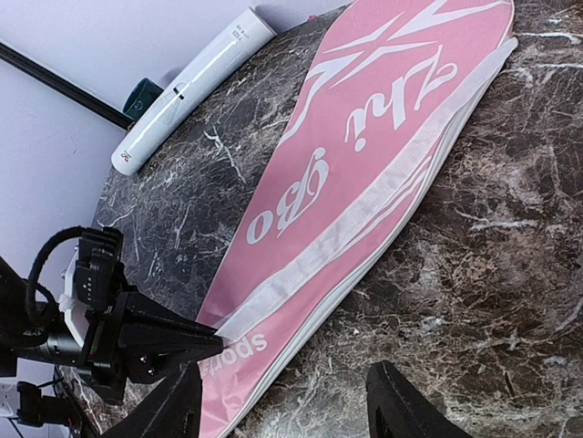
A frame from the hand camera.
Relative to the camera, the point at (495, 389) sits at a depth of 13.9 cm.
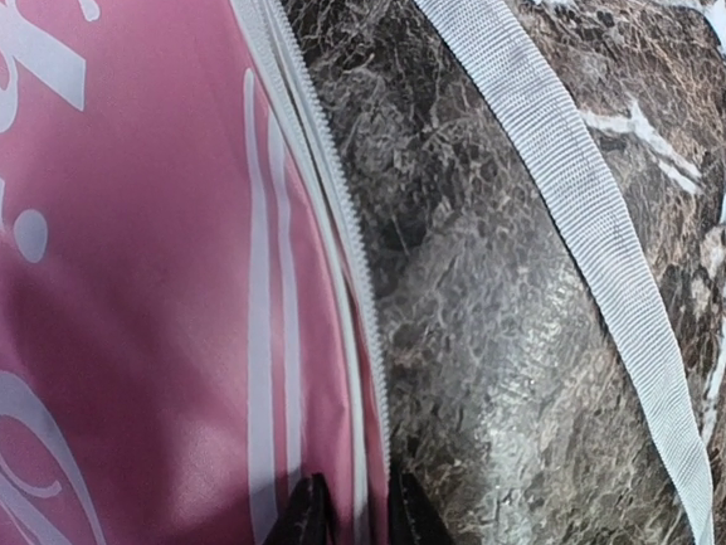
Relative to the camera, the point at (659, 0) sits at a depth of 9.6 cm.
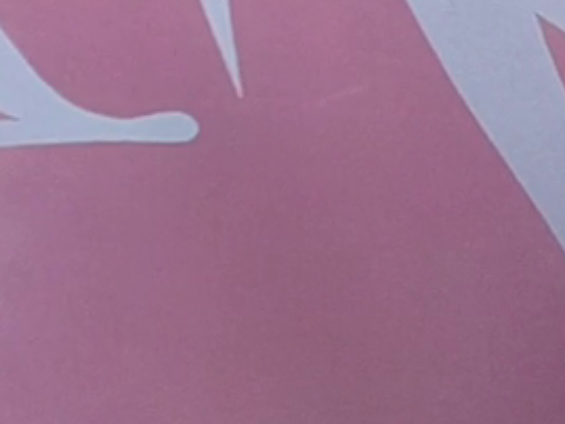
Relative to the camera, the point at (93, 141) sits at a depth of 9.3 cm.
